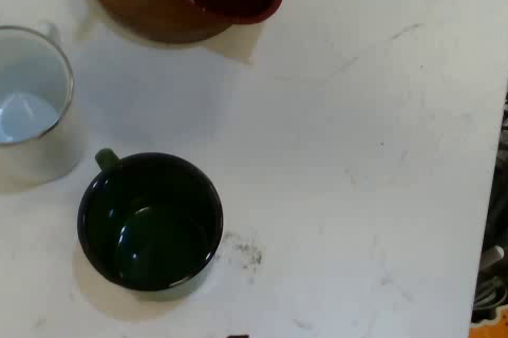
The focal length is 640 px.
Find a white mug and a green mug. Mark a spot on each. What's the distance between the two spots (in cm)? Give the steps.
White mug: at (6, 94), depth ~ 49.7 cm
Green mug: at (152, 222), depth ~ 48.9 cm
Gap across the image ~ 15.0 cm
Depth gap = 49.7 - 48.9 = 0.8 cm
Distance = sqrt(gap across the image**2 + depth gap**2) = sqrt(15.0**2 + 0.8**2) = 15.0 cm
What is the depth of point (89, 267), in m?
0.482
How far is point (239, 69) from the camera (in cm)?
52.9
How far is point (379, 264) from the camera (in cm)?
50.1
